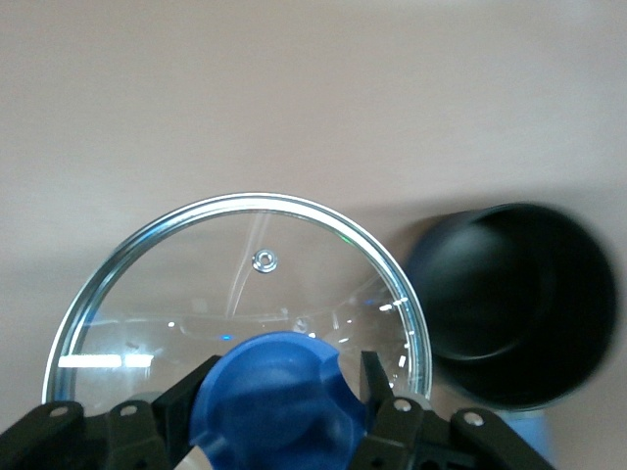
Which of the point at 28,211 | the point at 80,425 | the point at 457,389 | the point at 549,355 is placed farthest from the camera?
the point at 28,211

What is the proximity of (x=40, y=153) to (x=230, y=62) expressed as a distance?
20.4 cm

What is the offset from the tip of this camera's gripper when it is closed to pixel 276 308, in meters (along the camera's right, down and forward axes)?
(-0.028, 0.005, 0.201)

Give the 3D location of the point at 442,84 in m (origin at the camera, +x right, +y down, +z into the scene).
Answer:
(0.124, -0.153, 0.374)

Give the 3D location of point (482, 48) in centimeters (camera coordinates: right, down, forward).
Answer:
(16.4, -18.9, 37.3)

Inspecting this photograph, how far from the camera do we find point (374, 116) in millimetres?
373

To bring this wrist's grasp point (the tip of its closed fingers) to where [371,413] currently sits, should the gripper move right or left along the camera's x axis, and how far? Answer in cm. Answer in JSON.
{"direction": "right", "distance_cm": 2.8}

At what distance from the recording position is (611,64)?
37.8cm

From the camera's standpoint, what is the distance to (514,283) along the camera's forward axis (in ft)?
1.238

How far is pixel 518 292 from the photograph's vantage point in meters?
0.378

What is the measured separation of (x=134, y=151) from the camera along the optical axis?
14.47 inches

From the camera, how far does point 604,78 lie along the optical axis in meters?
0.378

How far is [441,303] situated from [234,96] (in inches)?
11.30

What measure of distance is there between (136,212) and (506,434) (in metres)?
0.362

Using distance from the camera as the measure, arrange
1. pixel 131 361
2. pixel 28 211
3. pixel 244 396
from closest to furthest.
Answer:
pixel 244 396, pixel 131 361, pixel 28 211

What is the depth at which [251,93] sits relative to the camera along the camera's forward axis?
1.208ft

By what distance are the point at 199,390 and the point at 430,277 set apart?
0.955 feet

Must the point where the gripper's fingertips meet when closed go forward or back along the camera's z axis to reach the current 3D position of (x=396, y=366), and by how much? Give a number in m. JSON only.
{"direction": "forward", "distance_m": 0.040}

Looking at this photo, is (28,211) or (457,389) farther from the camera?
(28,211)

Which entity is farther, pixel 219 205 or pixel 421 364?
pixel 421 364

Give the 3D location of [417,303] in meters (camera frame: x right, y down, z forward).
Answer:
(0.052, 0.033, 0.194)

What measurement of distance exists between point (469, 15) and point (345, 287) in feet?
0.967

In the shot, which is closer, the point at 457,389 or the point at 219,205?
the point at 219,205

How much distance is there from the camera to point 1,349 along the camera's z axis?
0.373m

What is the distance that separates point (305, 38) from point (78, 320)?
0.323m

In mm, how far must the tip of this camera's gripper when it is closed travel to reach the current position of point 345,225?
78

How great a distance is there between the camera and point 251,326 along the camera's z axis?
363 millimetres
